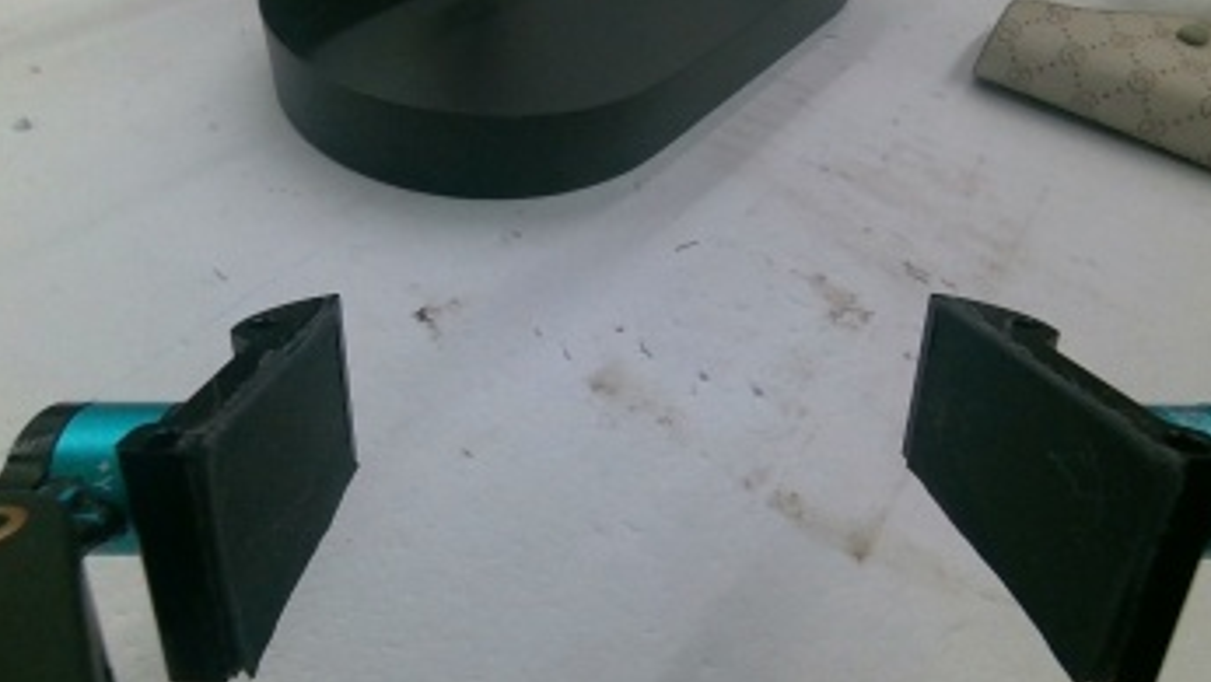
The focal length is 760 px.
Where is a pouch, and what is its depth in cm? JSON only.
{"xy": [1153, 78], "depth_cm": 27.2}
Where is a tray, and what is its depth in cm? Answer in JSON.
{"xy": [558, 47], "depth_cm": 29.8}
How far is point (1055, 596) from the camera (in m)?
0.079
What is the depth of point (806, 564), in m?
0.165
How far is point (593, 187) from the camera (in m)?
0.243
